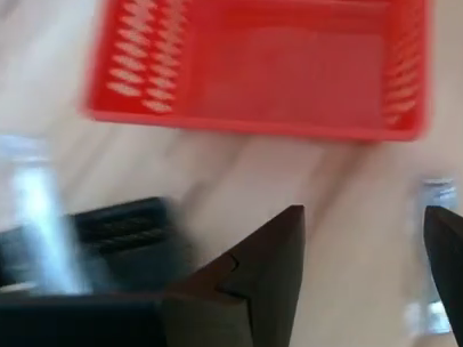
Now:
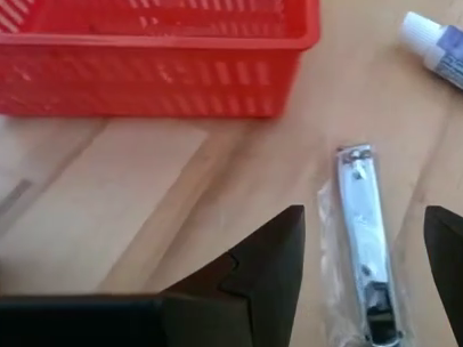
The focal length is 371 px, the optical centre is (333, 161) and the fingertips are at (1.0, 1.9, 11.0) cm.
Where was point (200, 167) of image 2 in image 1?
[318, 181]
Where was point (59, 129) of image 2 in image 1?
[215, 139]
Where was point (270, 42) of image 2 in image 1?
[382, 133]
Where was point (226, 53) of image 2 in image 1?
[345, 137]
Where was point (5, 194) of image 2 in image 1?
[187, 191]
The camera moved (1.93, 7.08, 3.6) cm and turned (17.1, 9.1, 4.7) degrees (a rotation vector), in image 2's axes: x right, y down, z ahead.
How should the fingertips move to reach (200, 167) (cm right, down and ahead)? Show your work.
Same point in image 1: (318, 181)
Lens distortion: small
With the camera's turn undone = (318, 181) rotated by (-17.1, -9.1, -4.7) degrees = (261, 303)
Disparity in y = 303 - 167 = 136 px
Pixels from centre = 303 - 161 = 142 px
Depth = (focal length * move down - pixels from centre * move ahead) / disparity = (371 * 7.08 - 142 * 3.6) / 136 = (2626.68 - 511.2) / 136 = 2115.48 / 136 = 15.6 cm
Right of the camera = (x - centre x) * depth / focal length = (200 - 333) * 15.6 / 371 = -5.6 cm
Down from the camera = (y - centre y) * depth / focal length = (167 - 161) * 15.6 / 371 = 0.3 cm
Offset = (right, down, depth) - fingertips = (-5.6, 0.3, 15.6) - (1.0, 1.9, 11.0) = (-6.6, -1.6, 4.6) cm
Would the fingertips close on that exact spot? no
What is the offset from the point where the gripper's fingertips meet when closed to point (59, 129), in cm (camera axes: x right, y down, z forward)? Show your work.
Same point in image 1: (215, 139)
Lens distortion: small
With the camera's turn undone = (215, 139) rotated by (-17.1, -9.1, -4.7) degrees = (144, 268)
Disparity in y = 268 - 129 = 139 px
Pixels from centre = 268 - 161 = 107 px
Depth = (focal length * move down - pixels from centre * move ahead) / disparity = (371 * 7.08 - 107 * 3.6) / 139 = (2626.68 - 385.2) / 139 = 2241.48 / 139 = 16.1 cm
Right of the camera ~ -12.1 cm
Down from the camera ~ -1.4 cm
Offset = (right, down, depth) - fingertips = (-12.1, -1.4, 16.1) - (1.0, 1.9, 11.0) = (-13.1, -3.3, 5.1) cm
Would the fingertips close on that exact spot? no
